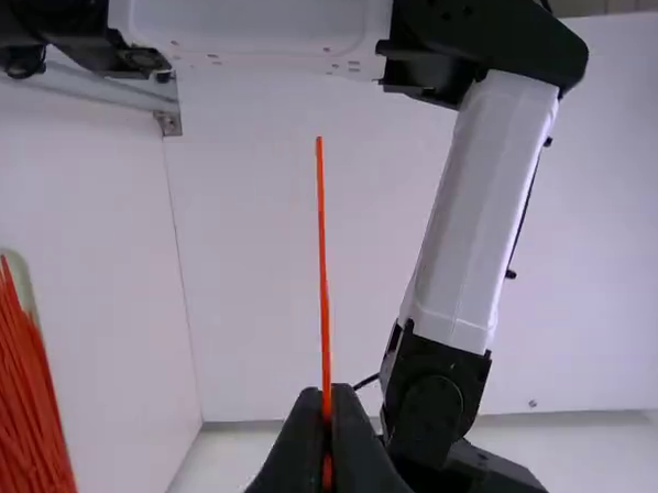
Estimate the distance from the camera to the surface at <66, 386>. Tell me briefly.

Estimated at 49.9 cm.

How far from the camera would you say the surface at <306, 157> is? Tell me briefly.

Roughly 80.8 cm from the viewpoint.

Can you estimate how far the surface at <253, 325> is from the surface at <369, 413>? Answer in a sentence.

It comes to 31.6 cm.

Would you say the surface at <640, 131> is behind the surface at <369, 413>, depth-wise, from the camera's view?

no

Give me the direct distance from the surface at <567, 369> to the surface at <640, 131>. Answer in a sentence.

I get 48.2 cm.

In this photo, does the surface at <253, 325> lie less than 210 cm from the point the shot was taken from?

yes

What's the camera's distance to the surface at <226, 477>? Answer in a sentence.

It's roughly 81.4 cm from the lens.

